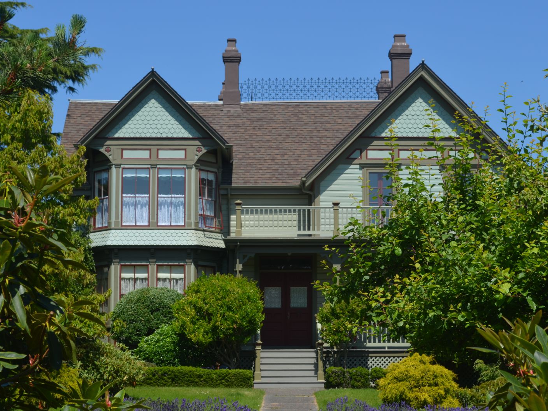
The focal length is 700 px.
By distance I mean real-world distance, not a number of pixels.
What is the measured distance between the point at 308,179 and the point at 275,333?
5.61 metres

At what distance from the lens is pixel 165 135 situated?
23.1 m

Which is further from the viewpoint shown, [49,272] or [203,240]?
[203,240]

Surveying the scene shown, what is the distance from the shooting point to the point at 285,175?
81.3 feet

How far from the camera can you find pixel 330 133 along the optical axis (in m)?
26.6

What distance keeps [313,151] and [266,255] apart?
4.31 m

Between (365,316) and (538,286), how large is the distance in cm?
335

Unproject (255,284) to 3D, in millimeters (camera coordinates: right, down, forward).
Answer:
(-563, 2440, 21521)

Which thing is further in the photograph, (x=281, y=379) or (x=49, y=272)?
(x=281, y=379)

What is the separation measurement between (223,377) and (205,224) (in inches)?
236

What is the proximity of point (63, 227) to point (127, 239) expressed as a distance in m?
7.04

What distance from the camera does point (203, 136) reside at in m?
23.1

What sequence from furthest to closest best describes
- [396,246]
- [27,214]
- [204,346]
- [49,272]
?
[204,346] → [49,272] → [396,246] → [27,214]

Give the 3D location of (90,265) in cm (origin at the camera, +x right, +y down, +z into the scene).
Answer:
(-571, 186, 2171)

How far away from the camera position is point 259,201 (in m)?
24.6

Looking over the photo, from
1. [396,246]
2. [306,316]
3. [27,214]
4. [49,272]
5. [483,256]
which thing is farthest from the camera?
[306,316]

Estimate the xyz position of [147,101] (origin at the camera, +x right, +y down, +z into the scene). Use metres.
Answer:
(-4.21, -3.45, 23.16)

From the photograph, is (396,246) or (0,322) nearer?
(0,322)

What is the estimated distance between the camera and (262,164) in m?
25.3

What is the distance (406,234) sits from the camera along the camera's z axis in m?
9.44

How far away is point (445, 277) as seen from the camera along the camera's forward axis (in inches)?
303

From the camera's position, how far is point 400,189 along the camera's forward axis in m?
9.98

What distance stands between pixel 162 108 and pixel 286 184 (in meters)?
5.00
